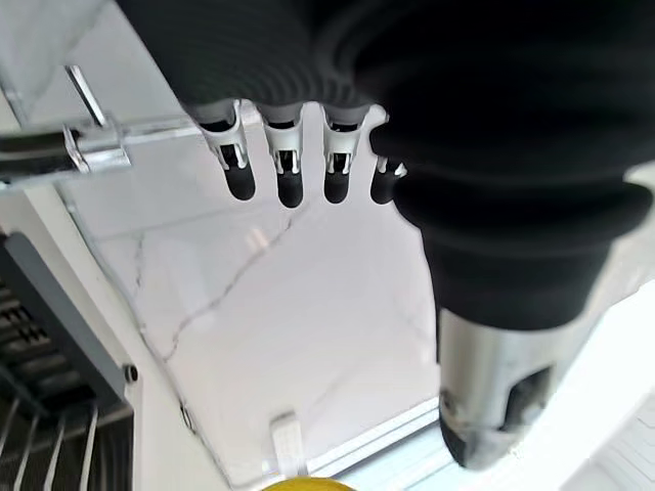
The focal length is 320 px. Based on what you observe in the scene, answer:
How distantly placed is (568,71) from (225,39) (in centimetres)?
5.7

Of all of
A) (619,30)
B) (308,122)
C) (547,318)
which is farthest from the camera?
(308,122)

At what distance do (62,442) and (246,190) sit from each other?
331mm

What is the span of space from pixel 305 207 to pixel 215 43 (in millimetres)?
480

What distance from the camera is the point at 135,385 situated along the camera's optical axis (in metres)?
0.416

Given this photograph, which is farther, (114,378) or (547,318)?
(114,378)

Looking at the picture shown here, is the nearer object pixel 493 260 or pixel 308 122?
pixel 493 260

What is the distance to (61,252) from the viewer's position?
0.324 m

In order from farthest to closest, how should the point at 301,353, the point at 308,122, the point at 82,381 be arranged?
the point at 301,353 > the point at 308,122 > the point at 82,381

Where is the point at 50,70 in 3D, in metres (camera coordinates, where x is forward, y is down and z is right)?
(0.332, -0.203, -0.290)

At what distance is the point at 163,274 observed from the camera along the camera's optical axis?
49.8 centimetres

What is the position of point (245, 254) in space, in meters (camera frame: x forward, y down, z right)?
(0.538, -0.018, -0.144)

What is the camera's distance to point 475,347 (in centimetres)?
6.9

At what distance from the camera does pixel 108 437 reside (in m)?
0.341

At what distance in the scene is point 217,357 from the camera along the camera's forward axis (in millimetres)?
628

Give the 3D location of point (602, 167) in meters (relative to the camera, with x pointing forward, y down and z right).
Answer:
(0.047, -0.014, 0.040)

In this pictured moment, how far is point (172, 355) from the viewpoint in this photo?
22.87 inches

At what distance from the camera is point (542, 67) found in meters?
0.043

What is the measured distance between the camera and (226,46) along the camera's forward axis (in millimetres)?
62

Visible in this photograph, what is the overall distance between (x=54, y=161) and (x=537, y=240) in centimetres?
33.5

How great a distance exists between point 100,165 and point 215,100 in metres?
0.254

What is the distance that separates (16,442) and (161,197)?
0.299 meters

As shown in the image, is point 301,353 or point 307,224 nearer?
point 307,224
